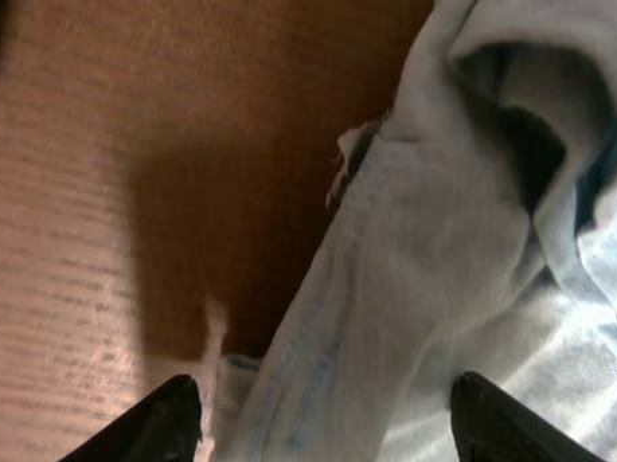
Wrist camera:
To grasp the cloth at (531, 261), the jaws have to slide right.
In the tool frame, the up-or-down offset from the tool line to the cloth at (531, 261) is 2.7cm up.
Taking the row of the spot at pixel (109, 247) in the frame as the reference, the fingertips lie below it.
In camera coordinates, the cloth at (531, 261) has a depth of 9.5cm.
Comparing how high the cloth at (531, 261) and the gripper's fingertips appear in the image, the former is higher.
